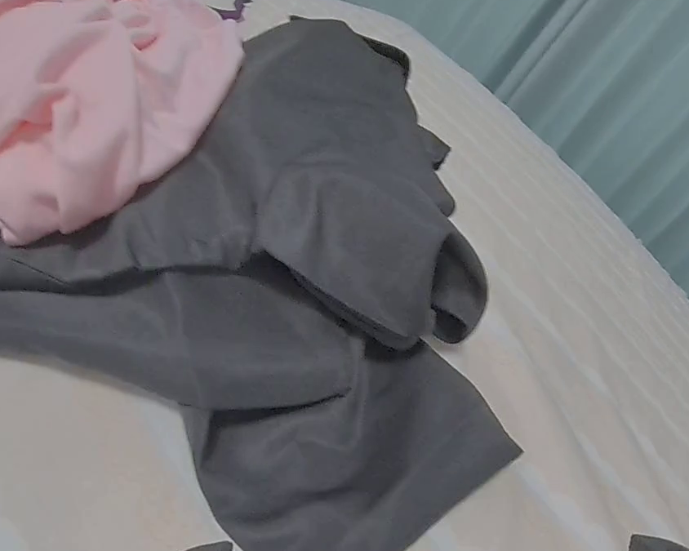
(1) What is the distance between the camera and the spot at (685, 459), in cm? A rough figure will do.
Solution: 29 cm
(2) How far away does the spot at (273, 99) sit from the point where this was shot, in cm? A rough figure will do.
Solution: 24 cm
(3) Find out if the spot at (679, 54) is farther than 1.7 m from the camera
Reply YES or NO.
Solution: NO
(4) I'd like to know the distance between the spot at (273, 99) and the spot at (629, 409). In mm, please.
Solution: 371 mm
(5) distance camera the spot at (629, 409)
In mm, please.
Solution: 308 mm
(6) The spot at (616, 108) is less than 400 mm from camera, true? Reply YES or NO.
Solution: NO
